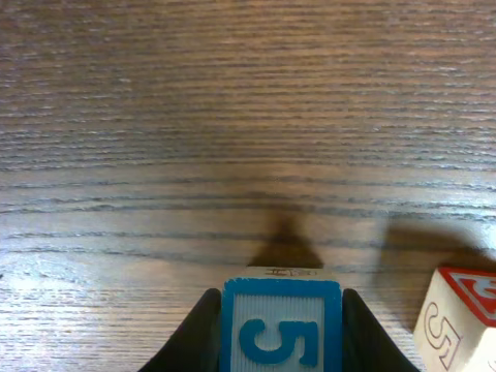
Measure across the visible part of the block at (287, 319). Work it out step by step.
Real span: about 3.0 cm
Opposite edges: (221, 319), (341, 319)
Apparent span = 341 - 221 = 120 px
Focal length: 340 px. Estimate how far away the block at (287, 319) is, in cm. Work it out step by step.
Distance from the camera = focal length * real span / apparent span = 340 * 3.0 / 120 = 8.5 cm
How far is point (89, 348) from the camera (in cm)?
12.5
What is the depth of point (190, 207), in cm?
10.8
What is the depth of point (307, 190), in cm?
10.6
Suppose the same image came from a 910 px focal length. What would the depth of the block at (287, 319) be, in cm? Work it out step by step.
Distance from the camera = focal length * real span / apparent span = 910 * 3.0 / 120 = 22.8 cm
